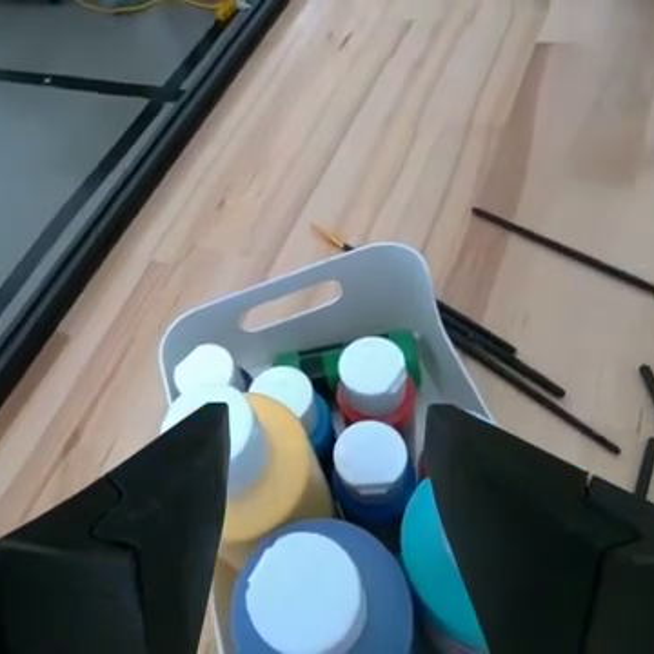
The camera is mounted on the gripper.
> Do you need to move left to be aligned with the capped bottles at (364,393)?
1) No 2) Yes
1)
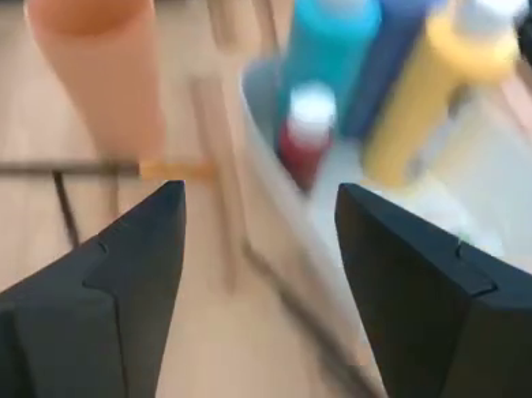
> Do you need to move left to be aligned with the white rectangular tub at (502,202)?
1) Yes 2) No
2)
